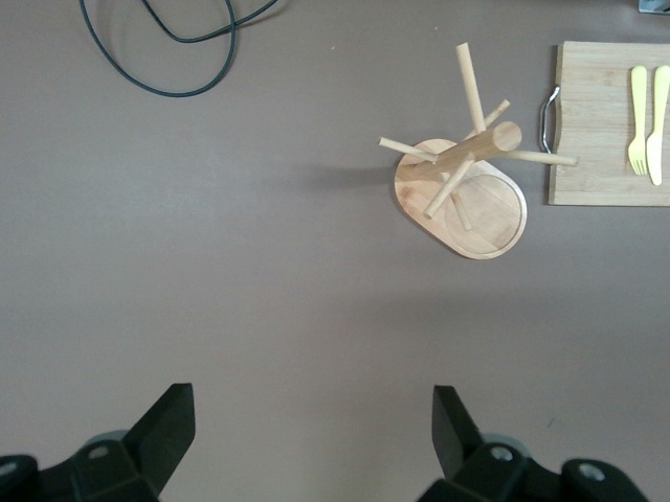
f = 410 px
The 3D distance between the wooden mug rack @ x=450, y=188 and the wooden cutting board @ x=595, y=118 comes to 0.40 m.
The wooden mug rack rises 0.29 m from the table.
